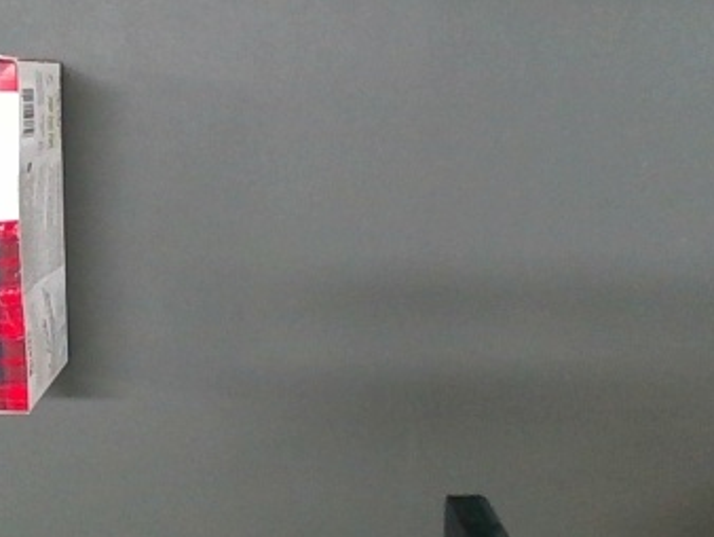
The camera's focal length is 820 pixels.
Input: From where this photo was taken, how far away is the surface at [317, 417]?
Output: Approx. 57.5 cm
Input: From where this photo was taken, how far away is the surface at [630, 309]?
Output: Approx. 58.1 cm
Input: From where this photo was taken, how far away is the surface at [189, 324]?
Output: Approx. 54.6 cm
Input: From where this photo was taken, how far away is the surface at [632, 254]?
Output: Approx. 57.1 cm
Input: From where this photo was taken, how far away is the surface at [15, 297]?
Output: Approx. 44.2 cm
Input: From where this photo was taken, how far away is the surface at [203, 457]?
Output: Approx. 57.0 cm
